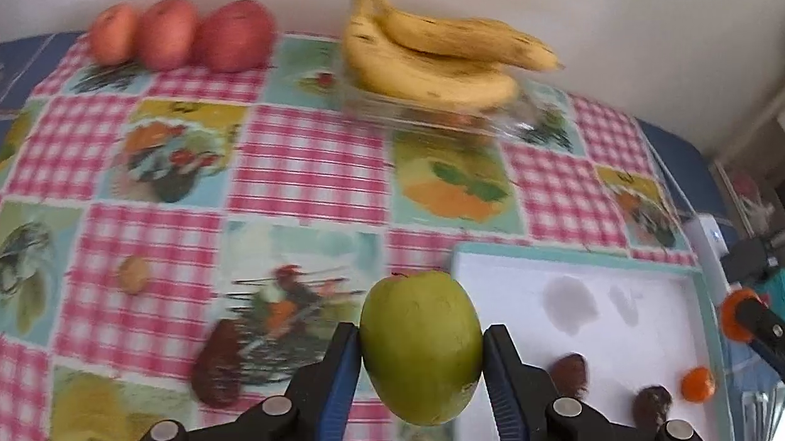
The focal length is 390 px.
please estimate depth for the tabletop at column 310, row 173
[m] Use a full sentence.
Along the camera's viewing axis, the tabletop at column 310, row 173 is 0.30 m out.
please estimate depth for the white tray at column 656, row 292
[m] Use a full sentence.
Along the camera's viewing axis, the white tray at column 656, row 292 is 0.34 m out.
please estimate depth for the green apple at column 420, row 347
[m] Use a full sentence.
Along the camera's viewing axis, the green apple at column 420, row 347 is 0.10 m out.
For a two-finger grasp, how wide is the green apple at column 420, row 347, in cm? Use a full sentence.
The green apple at column 420, row 347 is approximately 3 cm in width.
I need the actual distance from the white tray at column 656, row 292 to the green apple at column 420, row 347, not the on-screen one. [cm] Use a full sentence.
The vector from the white tray at column 656, row 292 to the green apple at column 420, row 347 has a length of 34 cm.
